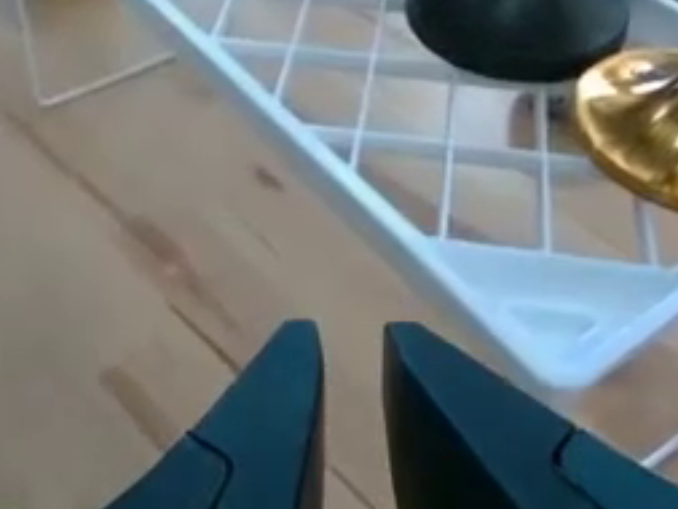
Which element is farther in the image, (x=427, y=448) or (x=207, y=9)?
(x=207, y=9)

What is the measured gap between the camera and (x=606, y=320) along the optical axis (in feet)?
0.654

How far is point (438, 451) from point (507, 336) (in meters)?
0.101

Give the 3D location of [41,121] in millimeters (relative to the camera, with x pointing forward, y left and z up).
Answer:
(452, 158, 70)

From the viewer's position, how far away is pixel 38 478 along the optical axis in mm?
321

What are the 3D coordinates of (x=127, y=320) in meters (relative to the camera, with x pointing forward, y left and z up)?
(0.371, 0.091, -0.028)

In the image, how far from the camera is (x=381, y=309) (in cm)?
38.1

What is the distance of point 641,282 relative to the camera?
207mm

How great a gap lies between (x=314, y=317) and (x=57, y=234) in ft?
0.419

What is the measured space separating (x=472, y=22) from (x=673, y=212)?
0.080m

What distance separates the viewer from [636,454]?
34.2 centimetres

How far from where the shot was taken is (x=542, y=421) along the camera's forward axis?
80 mm

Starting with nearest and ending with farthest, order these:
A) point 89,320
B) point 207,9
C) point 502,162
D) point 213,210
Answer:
point 502,162, point 207,9, point 89,320, point 213,210

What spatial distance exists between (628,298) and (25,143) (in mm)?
336

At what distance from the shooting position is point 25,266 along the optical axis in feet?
1.270

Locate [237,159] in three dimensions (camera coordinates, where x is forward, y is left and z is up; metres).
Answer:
(0.440, 0.052, 0.048)

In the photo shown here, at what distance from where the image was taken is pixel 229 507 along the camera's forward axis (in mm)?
64

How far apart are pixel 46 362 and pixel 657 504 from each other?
0.323 metres

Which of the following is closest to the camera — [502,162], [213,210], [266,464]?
[266,464]

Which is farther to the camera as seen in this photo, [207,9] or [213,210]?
[213,210]

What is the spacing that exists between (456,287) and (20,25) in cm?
41.0

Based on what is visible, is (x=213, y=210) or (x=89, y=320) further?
(x=213, y=210)

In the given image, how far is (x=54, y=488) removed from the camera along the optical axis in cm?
31.9
